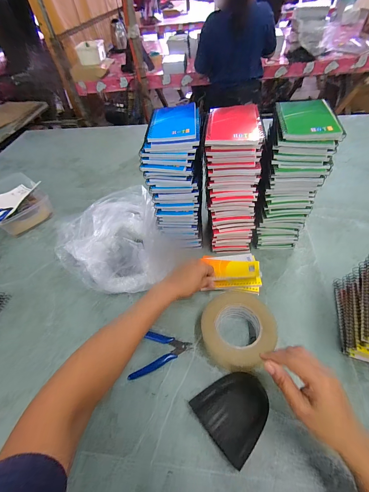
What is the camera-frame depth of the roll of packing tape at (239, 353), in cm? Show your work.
Edge pixels: (238, 291), (238, 370)
Physical size parallel to the image plane ≈ 14.4 cm
Apparent size = 370 − 291 = 79 px
Focal length ≈ 230 px
Distance = focal length × physical size / apparent size = 230 × 14.4 / 79 = 41.9 cm
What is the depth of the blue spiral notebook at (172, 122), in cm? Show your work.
Edge pixels: (149, 123), (199, 123)
Physical size parallel to the image plane ≈ 9.0 cm
Apparent size = 199 − 149 = 50 px
Distance = focal length × physical size / apparent size = 230 × 9.0 / 50 = 41.4 cm
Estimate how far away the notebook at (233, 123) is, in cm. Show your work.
Edge pixels: (205, 137), (263, 137)
Physical size parallel to the image plane ≈ 9.9 cm
Apparent size = 263 − 205 = 58 px
Distance = focal length × physical size / apparent size = 230 × 9.9 / 58 = 39.3 cm
